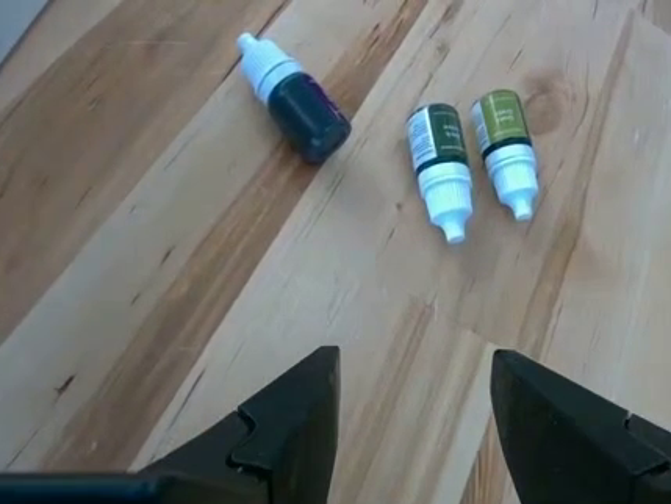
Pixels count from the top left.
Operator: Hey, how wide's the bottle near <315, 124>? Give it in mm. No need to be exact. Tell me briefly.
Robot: The width of the bottle near <315, 124> is 17 mm.
